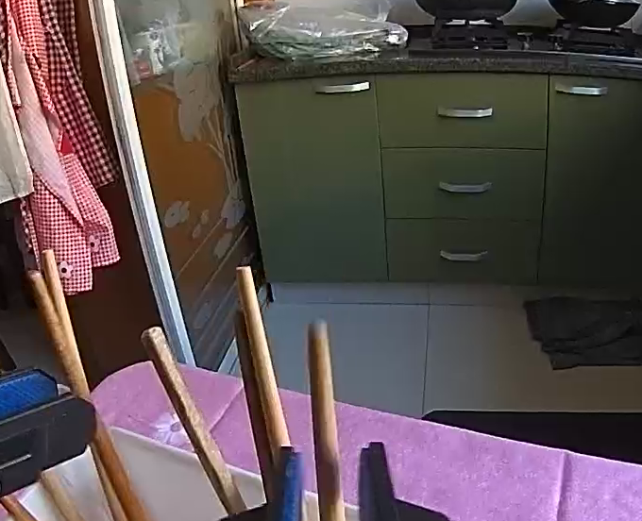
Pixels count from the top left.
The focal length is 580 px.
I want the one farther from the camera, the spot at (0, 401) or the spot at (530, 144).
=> spot at (530, 144)
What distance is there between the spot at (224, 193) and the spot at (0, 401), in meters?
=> 1.54
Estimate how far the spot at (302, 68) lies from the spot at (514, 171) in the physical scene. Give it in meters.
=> 0.66
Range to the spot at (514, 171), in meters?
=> 1.58
